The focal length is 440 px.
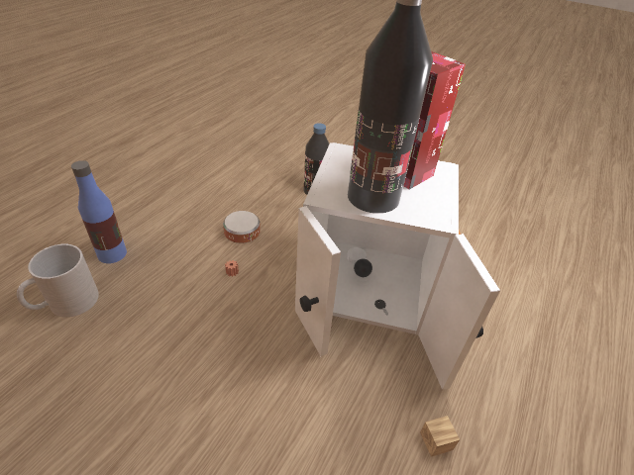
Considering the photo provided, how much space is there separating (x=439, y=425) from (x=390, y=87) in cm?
50.8

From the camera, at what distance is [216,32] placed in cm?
207.7

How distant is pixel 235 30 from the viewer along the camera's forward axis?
2113 millimetres

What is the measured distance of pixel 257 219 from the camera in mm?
1022

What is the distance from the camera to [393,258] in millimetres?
985

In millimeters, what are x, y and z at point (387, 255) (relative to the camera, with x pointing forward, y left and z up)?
(991, -161, -42)

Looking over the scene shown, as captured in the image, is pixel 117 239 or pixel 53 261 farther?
pixel 117 239

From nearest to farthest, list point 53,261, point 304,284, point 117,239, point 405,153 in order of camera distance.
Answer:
point 405,153 → point 304,284 → point 53,261 → point 117,239

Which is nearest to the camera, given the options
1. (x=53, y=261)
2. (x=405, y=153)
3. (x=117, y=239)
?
(x=405, y=153)

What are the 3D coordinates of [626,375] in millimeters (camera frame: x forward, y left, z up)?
(807, -574, -256)

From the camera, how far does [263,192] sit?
1.16m

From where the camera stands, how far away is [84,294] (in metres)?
0.82

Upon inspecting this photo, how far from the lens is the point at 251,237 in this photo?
1004 mm

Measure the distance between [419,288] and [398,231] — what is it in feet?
0.43

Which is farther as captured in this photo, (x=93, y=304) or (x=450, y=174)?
(x=93, y=304)

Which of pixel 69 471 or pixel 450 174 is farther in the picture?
pixel 450 174

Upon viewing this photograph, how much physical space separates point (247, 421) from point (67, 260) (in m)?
0.47

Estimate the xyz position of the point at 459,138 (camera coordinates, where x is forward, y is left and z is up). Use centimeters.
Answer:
(144.2, -47.1, 33.0)

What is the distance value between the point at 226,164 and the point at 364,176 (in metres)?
0.69

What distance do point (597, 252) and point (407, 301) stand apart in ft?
1.74

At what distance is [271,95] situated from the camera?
1600 mm

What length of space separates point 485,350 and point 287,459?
421 millimetres

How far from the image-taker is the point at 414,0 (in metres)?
0.51
